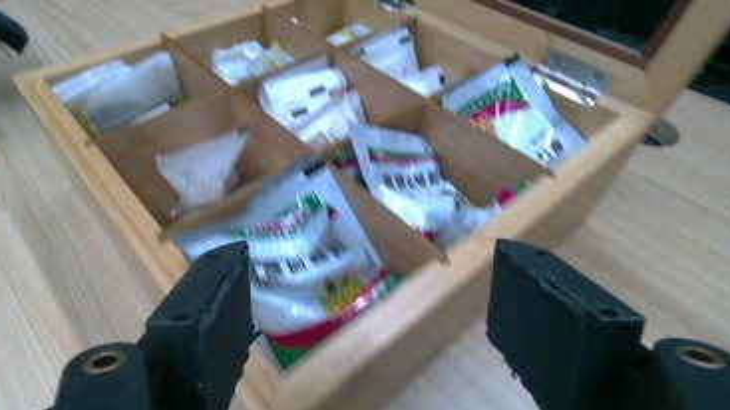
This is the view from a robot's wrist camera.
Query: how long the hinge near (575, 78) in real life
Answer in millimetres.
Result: 36 millimeters.
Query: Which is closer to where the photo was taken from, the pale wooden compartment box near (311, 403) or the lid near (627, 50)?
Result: The pale wooden compartment box.
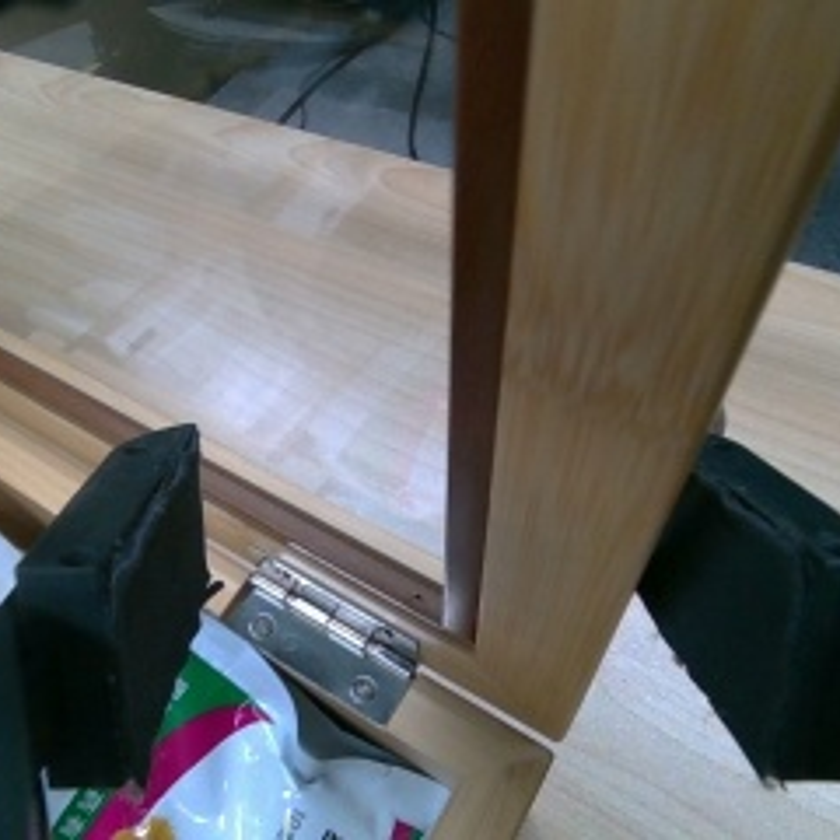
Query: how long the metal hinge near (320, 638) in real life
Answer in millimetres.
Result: 37 millimeters.
